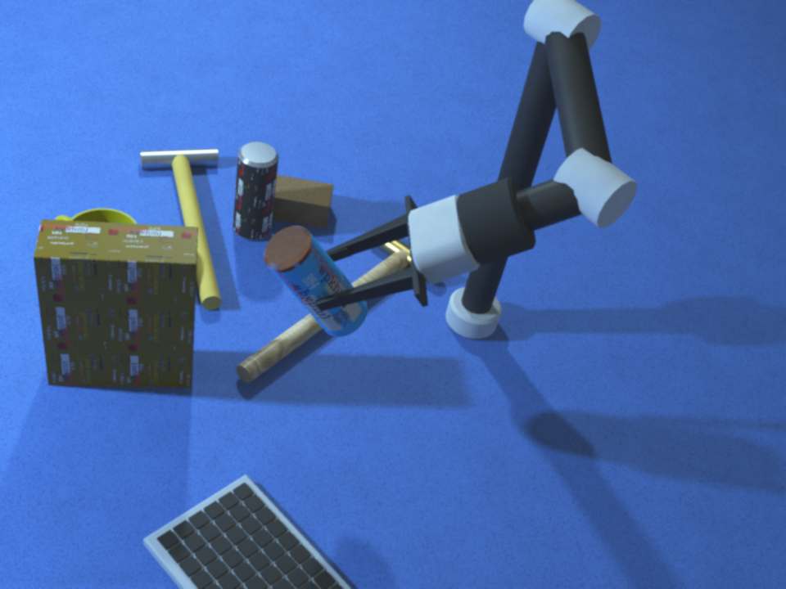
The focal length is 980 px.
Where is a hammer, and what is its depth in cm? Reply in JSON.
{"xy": [191, 208], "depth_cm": 134.0}
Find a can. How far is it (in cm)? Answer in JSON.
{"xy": [313, 278], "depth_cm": 96.1}
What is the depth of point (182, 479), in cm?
106.1
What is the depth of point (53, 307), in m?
1.034
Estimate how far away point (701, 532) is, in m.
1.127
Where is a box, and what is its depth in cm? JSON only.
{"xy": [302, 201], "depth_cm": 136.5}
